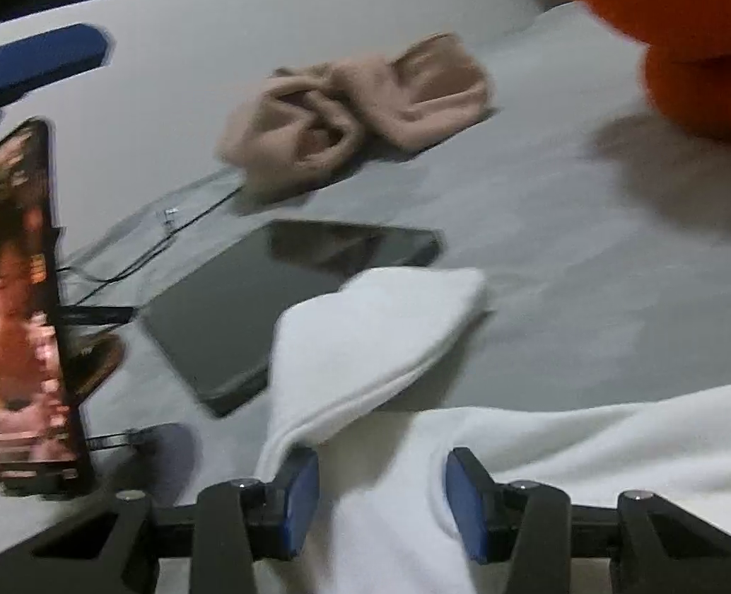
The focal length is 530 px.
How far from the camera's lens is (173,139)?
1.437m

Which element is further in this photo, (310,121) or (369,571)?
(310,121)

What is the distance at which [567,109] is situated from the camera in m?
0.455

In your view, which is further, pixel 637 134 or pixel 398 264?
pixel 637 134

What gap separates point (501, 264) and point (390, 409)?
104mm

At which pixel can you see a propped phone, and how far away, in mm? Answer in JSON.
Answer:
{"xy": [18, 311], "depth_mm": 186}

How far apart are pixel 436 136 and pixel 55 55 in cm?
43.5

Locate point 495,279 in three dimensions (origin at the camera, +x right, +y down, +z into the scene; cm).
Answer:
(6.3, -0.9, 25.2)

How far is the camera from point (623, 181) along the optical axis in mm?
288

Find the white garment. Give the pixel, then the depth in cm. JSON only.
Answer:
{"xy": [622, 467], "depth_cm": 13.3}

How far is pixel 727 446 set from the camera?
0.119 m

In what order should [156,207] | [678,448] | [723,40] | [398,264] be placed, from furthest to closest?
[156,207] > [398,264] > [723,40] > [678,448]

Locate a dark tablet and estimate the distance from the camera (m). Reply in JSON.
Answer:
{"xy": [261, 304], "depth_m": 0.330}

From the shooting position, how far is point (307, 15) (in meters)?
1.549

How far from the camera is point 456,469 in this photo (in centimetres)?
12.2

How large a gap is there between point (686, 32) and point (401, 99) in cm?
39.4

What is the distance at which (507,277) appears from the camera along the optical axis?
0.817ft

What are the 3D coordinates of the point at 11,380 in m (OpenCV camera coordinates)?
(-0.153, 0.033, 0.188)

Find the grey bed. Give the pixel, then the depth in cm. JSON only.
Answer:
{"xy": [551, 261], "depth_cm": 24.5}

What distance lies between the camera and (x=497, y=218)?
31.2cm

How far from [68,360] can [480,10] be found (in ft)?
7.092
